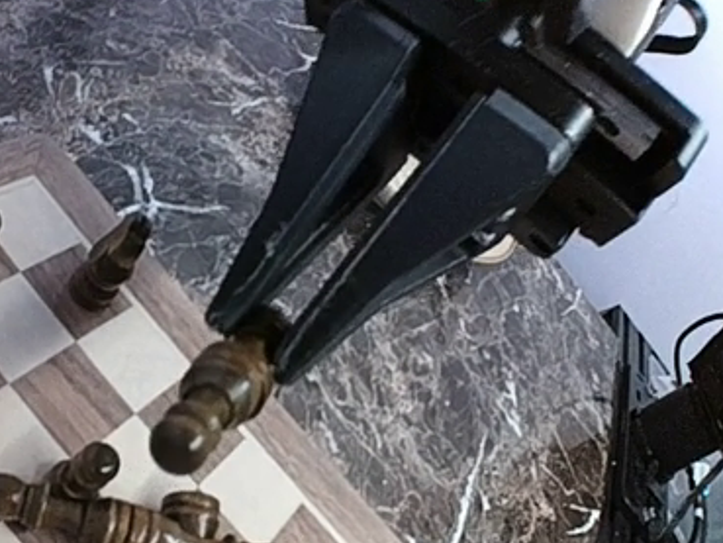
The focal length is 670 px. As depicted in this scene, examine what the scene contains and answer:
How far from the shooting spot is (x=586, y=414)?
1.643 ft

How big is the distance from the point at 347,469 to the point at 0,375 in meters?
0.162

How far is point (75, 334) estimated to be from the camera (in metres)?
0.202

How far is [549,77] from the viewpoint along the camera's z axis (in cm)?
13.1

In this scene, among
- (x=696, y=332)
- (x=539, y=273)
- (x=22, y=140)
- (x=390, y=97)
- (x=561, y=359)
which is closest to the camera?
(x=390, y=97)

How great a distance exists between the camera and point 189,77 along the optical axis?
391 mm

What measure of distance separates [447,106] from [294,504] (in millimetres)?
147

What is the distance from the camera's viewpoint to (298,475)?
233 mm

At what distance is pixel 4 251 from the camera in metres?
0.201

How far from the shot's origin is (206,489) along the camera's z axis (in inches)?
8.00

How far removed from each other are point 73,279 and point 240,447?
81 millimetres

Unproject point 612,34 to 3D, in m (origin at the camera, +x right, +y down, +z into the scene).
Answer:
(0.055, -0.051, 0.134)

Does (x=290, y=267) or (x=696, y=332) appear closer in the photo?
(x=290, y=267)

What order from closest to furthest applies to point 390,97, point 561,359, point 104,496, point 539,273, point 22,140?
point 390,97 → point 104,496 → point 22,140 → point 561,359 → point 539,273

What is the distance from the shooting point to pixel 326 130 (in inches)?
5.43

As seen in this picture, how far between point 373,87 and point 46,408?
0.130 meters

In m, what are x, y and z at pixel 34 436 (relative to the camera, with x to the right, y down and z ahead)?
(-0.093, 0.046, 0.171)

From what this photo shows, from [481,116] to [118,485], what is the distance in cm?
14.3

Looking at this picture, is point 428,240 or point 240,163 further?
point 240,163

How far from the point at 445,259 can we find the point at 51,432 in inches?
4.82

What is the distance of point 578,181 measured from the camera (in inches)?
6.07

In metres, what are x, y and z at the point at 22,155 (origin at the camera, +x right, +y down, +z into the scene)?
(-0.127, -0.046, 0.230)

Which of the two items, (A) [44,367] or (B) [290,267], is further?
(A) [44,367]
